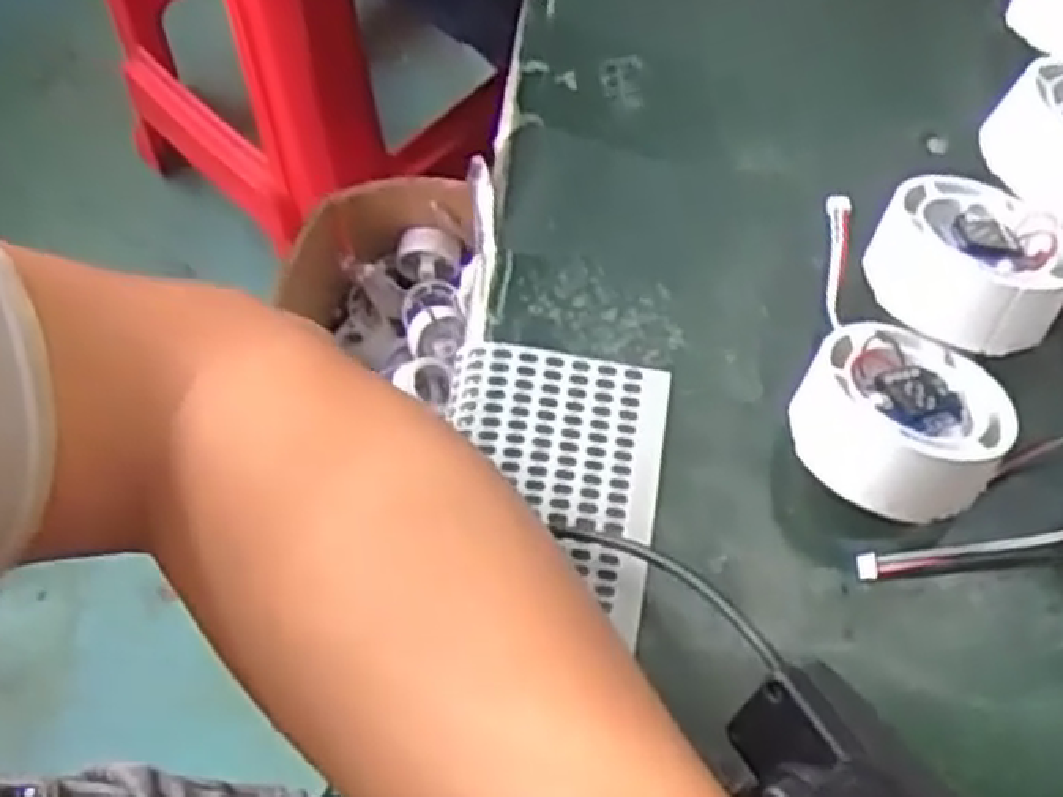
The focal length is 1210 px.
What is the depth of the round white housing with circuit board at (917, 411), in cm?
32.7
